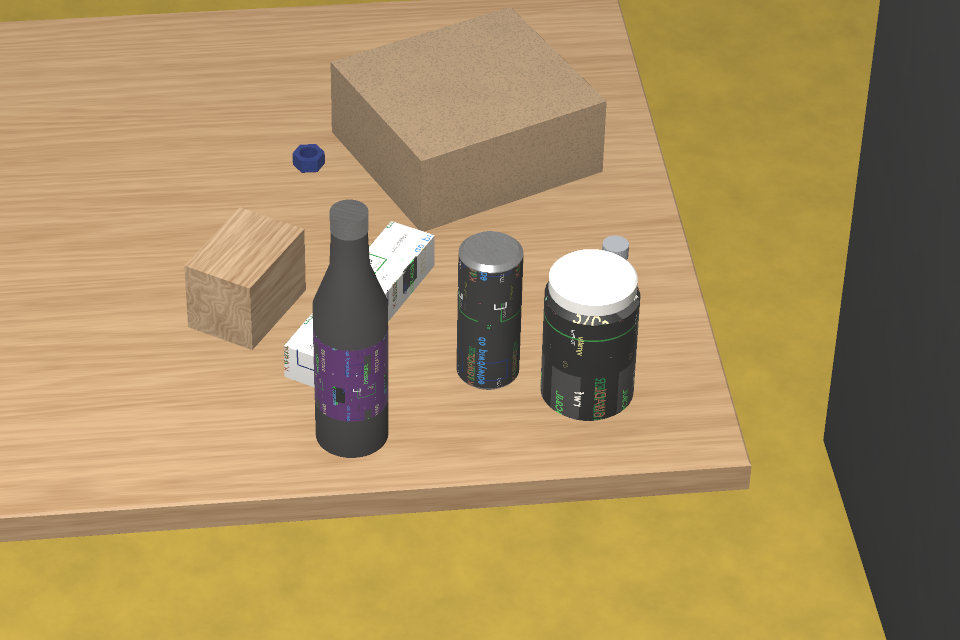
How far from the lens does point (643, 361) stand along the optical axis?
2428mm

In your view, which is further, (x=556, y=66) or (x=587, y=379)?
(x=556, y=66)

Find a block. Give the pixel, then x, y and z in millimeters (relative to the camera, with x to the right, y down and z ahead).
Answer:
[245,278], at (-197, -35, 2397)

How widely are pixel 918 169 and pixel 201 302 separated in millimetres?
789

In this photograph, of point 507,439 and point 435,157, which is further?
point 435,157

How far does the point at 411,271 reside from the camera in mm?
2475

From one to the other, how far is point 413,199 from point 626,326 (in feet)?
1.05

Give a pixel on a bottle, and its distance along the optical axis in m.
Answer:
[350, 342], 2.250 m

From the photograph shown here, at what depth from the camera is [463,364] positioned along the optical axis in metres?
2.39

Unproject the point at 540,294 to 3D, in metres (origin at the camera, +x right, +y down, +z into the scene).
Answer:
(0.053, -0.022, 2.495)

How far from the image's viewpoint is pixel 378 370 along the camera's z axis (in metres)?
2.28

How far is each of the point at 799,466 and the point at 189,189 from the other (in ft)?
3.20

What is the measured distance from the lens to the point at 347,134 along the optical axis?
2639mm

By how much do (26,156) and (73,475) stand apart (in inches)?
17.25

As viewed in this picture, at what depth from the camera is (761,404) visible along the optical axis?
11.043 feet

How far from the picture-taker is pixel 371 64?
103.03 inches

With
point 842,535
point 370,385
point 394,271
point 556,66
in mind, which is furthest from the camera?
point 842,535

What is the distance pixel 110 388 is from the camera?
2389 millimetres

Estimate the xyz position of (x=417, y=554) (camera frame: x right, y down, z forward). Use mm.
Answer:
(-69, 260, 3163)
